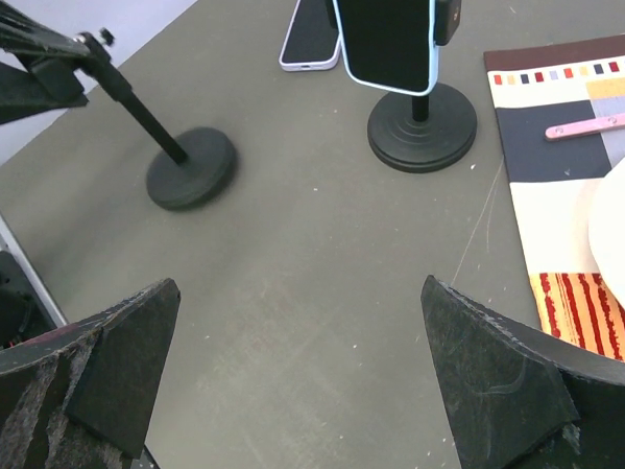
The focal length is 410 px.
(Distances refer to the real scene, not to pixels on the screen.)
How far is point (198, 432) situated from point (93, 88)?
0.55 metres

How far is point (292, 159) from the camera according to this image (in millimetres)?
463

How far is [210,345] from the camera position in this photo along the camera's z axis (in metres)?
0.39

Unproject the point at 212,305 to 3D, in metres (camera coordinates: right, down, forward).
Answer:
(-0.100, 0.071, 0.407)

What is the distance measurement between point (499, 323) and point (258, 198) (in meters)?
0.37

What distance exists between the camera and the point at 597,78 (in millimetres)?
414

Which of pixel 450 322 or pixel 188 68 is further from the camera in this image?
pixel 188 68

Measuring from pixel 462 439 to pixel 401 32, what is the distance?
259mm

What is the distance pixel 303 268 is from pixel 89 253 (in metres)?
0.26

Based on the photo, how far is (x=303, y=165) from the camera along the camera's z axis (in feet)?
1.49

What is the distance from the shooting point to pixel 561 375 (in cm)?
7.0

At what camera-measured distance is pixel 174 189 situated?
0.46m

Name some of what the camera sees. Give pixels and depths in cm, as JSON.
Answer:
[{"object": "phone", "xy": [311, 29], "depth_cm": 53.3}]

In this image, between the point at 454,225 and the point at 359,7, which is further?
the point at 454,225

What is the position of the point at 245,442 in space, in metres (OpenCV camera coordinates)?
(-0.057, 0.176, 0.344)

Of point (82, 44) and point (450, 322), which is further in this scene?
point (82, 44)

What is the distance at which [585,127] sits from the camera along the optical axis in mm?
386

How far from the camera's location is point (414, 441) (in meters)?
0.32
